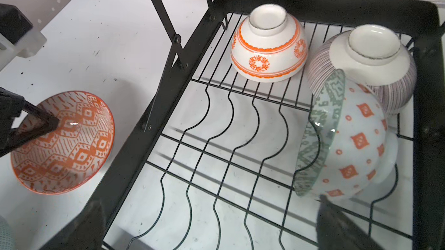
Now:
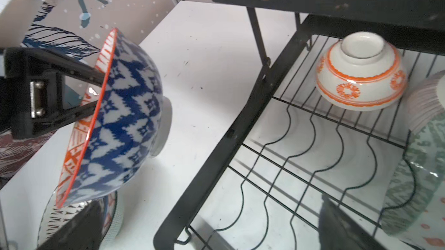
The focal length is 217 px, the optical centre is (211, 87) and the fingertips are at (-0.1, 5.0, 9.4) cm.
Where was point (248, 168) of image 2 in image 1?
[168, 158]
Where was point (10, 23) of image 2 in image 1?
out of view
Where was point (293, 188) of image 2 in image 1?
[215, 170]
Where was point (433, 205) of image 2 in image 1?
[330, 158]
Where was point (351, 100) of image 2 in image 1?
[262, 72]
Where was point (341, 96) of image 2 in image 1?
[253, 69]
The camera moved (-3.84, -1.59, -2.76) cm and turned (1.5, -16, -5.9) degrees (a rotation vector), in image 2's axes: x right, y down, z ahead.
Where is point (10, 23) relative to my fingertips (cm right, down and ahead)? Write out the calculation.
In image 1: out of view, so can't triangulate
Depth by eye ≈ 17.2 cm
Right of the camera ≈ -16.0 cm
Down from the camera ≈ -4.8 cm
Offset = (right, down, depth) - fingertips = (-16.0, -4.8, 17.2) - (-0.1, 5.0, 9.4) = (-15.9, -9.8, 7.8) cm
Between the fingers? no
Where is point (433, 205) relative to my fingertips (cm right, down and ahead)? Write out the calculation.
In image 1: (330, 158)
Lens distortion: small, but non-square pixels can throw off triangulation
Depth by eye ≈ 15.2 cm
Right of the camera ≈ 15.7 cm
Down from the camera ≈ 7.8 cm
Offset = (right, down, depth) - fingertips = (15.7, 7.8, 15.2) - (-0.1, 5.0, 9.4) = (15.8, 2.8, 5.8) cm
Between the fingers? no
